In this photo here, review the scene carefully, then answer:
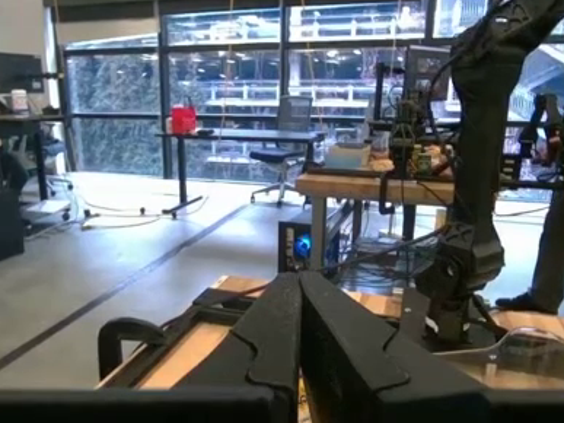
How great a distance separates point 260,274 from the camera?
313.8 cm

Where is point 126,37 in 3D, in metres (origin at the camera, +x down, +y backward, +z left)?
(-1.923, -5.118, 1.725)

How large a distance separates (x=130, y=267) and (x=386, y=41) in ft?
9.644

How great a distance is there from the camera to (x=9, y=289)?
9.469 feet

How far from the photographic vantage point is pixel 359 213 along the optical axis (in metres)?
3.019

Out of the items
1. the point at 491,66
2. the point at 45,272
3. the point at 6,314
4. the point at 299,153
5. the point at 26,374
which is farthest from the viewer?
the point at 299,153

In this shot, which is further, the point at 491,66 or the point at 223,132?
the point at 223,132

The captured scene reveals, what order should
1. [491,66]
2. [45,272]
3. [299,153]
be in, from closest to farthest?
[491,66] → [45,272] → [299,153]

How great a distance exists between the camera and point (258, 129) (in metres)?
4.849

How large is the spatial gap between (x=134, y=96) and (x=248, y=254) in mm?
2757

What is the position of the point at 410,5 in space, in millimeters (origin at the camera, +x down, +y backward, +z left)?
(-1786, -4127, -1104)

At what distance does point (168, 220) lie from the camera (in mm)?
4361

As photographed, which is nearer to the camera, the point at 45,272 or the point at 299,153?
the point at 45,272

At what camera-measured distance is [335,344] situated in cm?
7.3

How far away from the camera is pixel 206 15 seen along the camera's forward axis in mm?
4786

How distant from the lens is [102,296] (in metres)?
2.800

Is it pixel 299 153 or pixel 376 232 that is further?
pixel 299 153

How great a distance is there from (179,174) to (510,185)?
352.0cm

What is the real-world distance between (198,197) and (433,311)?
437.1cm

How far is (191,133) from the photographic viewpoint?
4.502 m

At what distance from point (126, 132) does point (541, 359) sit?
5.370 meters

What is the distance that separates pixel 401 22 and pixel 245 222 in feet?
7.346

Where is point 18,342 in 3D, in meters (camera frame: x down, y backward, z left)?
(0.655, -2.290, 1.325)
